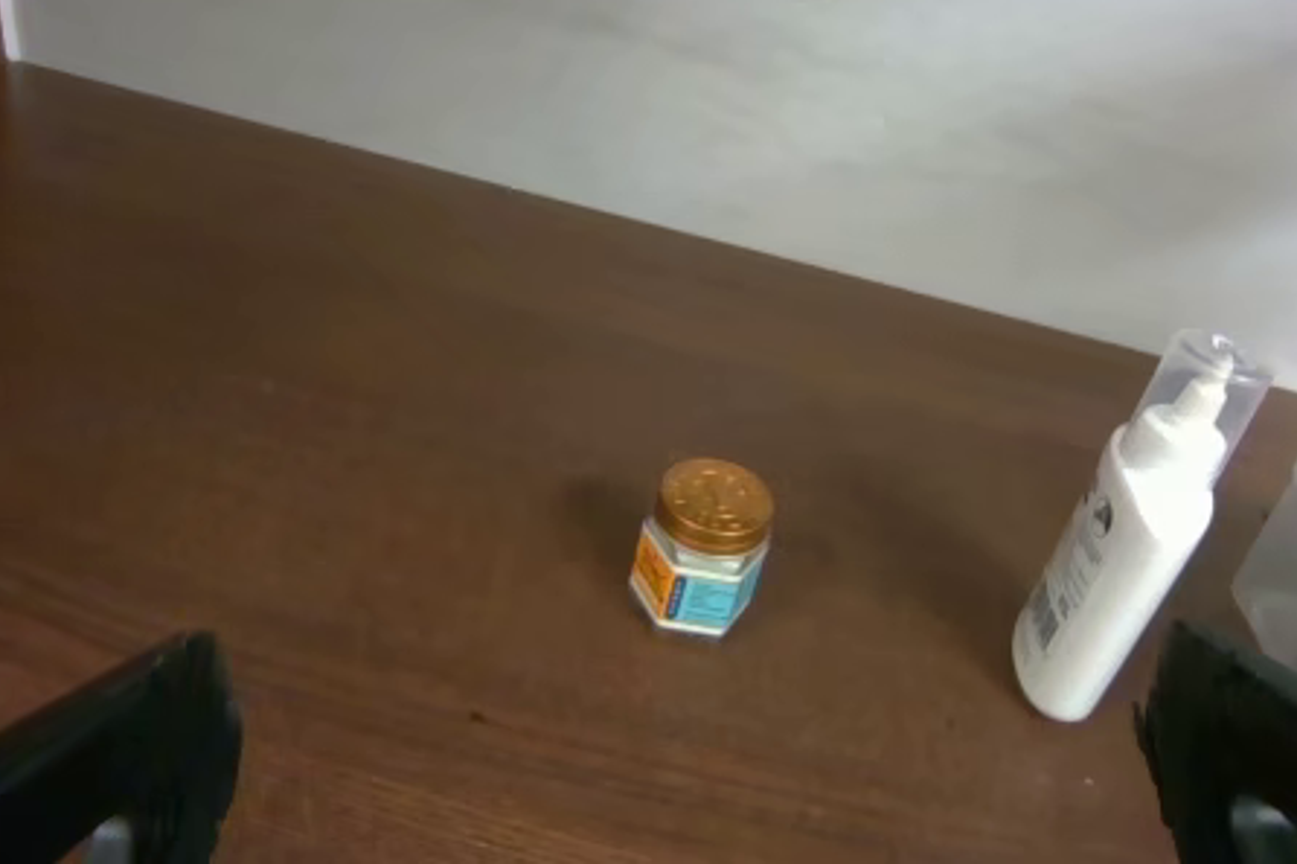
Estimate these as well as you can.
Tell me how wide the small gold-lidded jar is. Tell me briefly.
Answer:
About 40 mm across.
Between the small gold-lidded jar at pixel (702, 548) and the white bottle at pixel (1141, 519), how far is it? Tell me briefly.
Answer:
Approximately 133 mm.
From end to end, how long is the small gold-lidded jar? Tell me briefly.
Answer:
Best guess, 60 mm.
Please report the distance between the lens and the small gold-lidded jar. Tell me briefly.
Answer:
302 mm from the camera.
